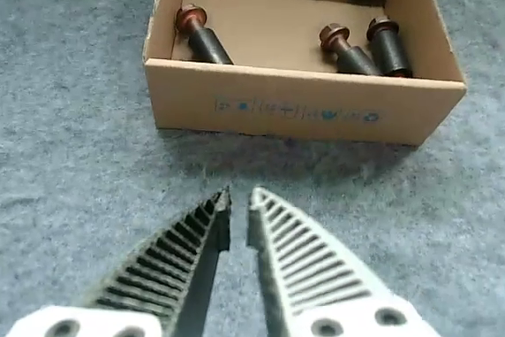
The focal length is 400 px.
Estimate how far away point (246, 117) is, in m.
0.207
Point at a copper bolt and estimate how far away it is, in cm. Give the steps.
Position in the image: (191, 17)
Endpoints: (183, 34), (197, 6)
Size in the image = sqrt((197 - 183)^2 + (34 - 6)^2) = 31 px
Real size: about 1.9 cm
Depth = focal length * real size / size in the image = 400 * 1.9 / 31 = 24.5 cm
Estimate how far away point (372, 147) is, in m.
0.224
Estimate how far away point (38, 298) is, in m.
0.167
